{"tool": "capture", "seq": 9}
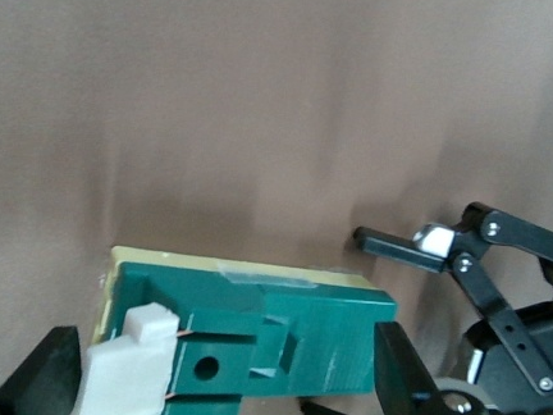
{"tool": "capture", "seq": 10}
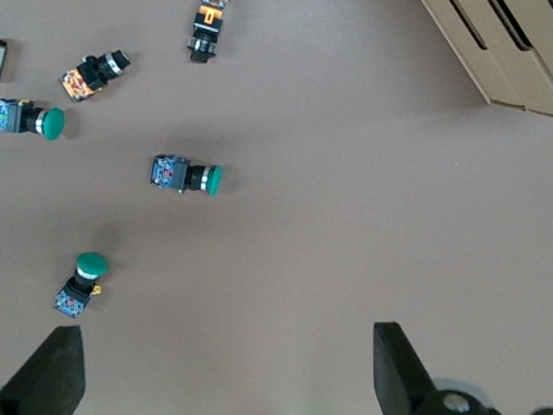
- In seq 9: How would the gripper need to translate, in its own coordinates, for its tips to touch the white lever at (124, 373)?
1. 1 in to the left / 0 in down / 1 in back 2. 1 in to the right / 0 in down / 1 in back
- 1. 1 in to the left / 0 in down / 1 in back
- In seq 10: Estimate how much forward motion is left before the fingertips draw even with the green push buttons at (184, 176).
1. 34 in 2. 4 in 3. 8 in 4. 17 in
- 4. 17 in
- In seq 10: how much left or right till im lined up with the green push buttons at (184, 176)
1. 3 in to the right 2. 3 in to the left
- 2. 3 in to the left
